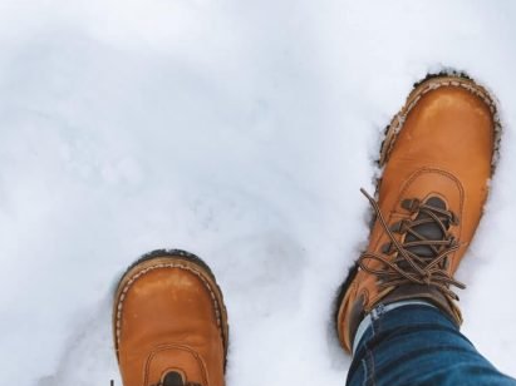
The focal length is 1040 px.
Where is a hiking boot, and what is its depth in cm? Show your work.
Pixel: (426, 202)
Edge pixels: (350, 350), (468, 78)
Size in pixels = √((468 - 350)² + (350 - 78)²) = 296 px
Real size ≈ 25.0 cm
Distance from the camera = focal length · real size / size in pixels = 1040 · 25.0 / 296 = 87.8 cm
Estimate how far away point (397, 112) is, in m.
0.88
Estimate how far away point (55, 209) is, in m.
0.83
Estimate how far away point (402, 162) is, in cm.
89.7
